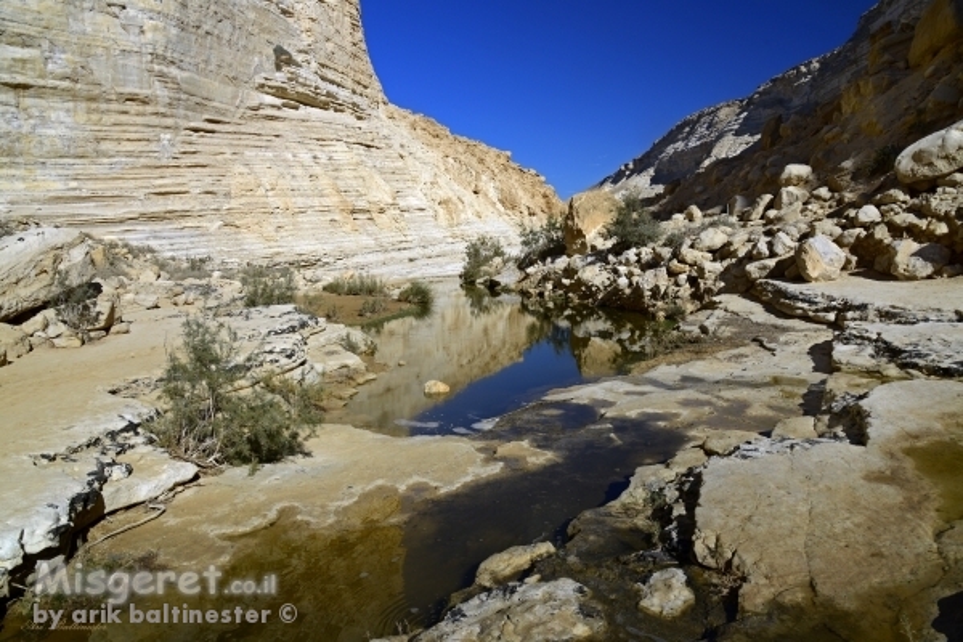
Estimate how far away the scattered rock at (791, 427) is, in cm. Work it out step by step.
Edge pixels: (771, 434), (817, 433)
Actual span ≈ 38.8 cm
Apparent span = √((817 - 771)² + (434 - 433)²) = 46 px
Focal length ≈ 570 px
Distance = focal length × actual span / apparent span = 570 × 38.8 / 46 = 480.8 cm
